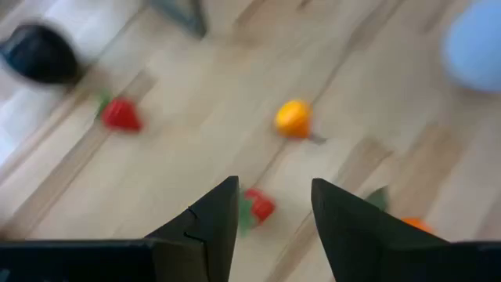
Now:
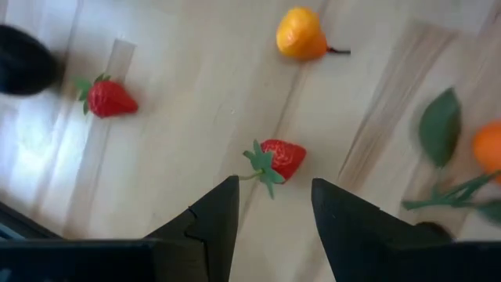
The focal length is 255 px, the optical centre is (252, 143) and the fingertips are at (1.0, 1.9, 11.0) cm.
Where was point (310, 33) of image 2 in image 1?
[303, 120]
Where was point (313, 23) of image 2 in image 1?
[306, 114]
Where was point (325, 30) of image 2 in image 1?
[310, 119]
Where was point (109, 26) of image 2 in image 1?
[142, 57]
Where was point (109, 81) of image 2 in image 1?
[127, 100]
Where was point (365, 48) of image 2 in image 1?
[334, 141]
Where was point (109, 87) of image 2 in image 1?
[126, 105]
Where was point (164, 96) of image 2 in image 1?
[169, 128]
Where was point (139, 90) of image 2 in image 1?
[148, 116]
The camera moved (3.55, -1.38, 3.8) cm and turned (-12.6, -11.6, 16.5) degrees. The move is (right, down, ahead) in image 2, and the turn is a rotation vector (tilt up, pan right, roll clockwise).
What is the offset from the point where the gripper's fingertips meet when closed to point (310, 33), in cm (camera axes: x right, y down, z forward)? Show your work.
Match in image 1: (303, 120)
Lens distortion: small
Without the rotation = (303, 120) rotated by (12.6, 11.6, -16.5) degrees = (345, 35)
Parallax in x = 345 − 310 = 35 px
Pixels from centre = 345 − 252 = 93 px
Depth = (focal length × move right − pixels from centre × move ahead) / parallax = (255 × 3.55 − 93 × 3.8) / 35 = (905.25 − 353.4) / 35 = 551.85 / 35 = 15.8 cm
Right of the camera = (x − centre x) × depth / focal length = (310 − 252) × 15.8 / 255 = 3.6 cm
Down from the camera = (y − centre y) × depth / focal length = (33 − 143) × 15.8 / 255 = -6.8 cm
Offset = (right, down, depth) − fingertips = (3.6, -6.8, 15.8) − (1.0, 1.9, 11.0) = (2.6, -8.7, 4.8) cm
Between the fingers? no
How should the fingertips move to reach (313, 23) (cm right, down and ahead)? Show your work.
Match in image 1: (306, 114)
Lens distortion: small
Without the rotation = (306, 114) rotated by (12.6, 11.6, -16.5) degrees = (347, 27)
Parallax in x = 347 − 313 = 34 px
Pixels from centre = 347 − 252 = 95 px
Depth = (focal length × move right − pixels from centre × move ahead) / parallax = (255 × 3.55 − 95 × 3.8) / 34 = (905.25 − 361) / 34 = 544.25 / 34 = 16.0 cm
Right of the camera = (x − centre x) × depth / focal length = (313 − 252) × 16.0 / 255 = 3.8 cm
Down from the camera = (y − centre y) × depth / focal length = (23 − 143) × 16.0 / 255 = -7.5 cm
Offset = (right, down, depth) − fingertips = (3.8, -7.5, 16.0) − (1.0, 1.9, 11.0) = (2.8, -9.4, 5.0) cm
Between the fingers? no
